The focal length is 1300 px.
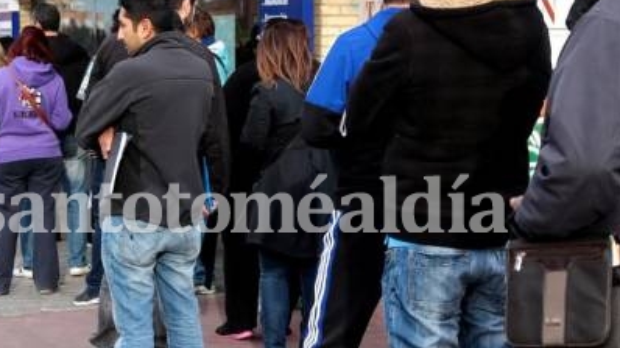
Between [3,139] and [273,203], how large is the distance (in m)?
2.94

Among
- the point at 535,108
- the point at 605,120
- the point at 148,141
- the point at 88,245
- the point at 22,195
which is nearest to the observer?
the point at 605,120

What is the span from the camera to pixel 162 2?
17.3ft

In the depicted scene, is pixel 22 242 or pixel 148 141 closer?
pixel 148 141

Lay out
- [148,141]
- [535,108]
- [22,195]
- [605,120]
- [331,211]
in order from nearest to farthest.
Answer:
[605,120] → [535,108] → [148,141] → [331,211] → [22,195]

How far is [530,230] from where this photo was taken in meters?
2.77

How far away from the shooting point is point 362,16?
9.65 metres

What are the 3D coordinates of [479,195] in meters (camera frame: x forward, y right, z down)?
(3.67, 0.47, 0.06)

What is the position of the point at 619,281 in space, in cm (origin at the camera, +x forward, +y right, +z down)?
(272, 64, 22)

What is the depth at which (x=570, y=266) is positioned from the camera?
2.74 meters

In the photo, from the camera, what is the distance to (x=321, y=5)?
9.71 m

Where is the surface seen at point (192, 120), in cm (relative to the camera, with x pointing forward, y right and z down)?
(521, -47, -21)

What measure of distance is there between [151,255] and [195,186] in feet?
1.08

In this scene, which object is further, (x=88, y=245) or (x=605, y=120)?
(x=88, y=245)

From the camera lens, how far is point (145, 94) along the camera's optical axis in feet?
16.8

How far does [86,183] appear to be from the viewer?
940 centimetres

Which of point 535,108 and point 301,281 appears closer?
point 535,108

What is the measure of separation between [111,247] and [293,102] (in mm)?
1604

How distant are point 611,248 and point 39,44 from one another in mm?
6334

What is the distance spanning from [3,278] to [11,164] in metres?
0.87

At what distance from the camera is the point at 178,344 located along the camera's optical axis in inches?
208

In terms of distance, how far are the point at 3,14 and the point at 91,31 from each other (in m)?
2.48

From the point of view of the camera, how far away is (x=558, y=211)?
271cm
